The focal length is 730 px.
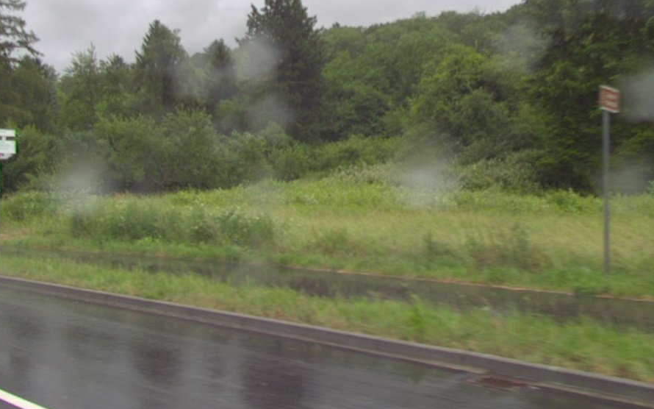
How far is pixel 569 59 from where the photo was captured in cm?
4291

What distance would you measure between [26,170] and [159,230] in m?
29.4

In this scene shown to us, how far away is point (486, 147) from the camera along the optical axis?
152 ft

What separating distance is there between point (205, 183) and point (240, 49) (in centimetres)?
3163

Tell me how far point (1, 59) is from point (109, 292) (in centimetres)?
6940

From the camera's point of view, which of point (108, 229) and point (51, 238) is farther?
point (51, 238)

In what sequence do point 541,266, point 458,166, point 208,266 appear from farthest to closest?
point 458,166, point 208,266, point 541,266

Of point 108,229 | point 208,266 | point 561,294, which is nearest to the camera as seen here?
point 561,294

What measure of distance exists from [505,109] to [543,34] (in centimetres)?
1145

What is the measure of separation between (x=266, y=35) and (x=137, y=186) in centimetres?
2832

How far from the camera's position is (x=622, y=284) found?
1060 cm

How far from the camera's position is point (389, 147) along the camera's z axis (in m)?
75.7

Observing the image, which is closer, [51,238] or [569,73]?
[51,238]

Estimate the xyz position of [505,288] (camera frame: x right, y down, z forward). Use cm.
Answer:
(269, 123, 1146)

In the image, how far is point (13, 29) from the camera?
6357 cm

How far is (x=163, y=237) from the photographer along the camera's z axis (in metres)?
18.0

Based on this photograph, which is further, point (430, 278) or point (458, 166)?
point (458, 166)

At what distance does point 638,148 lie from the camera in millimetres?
39372

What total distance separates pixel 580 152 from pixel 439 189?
8.02 meters

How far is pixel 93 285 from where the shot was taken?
11604 millimetres

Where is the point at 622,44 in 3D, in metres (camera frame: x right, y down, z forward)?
(15.98, -8.47, 41.22)

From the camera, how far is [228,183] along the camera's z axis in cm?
4902

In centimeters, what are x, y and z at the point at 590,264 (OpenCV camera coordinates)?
(414, 91, 1209)
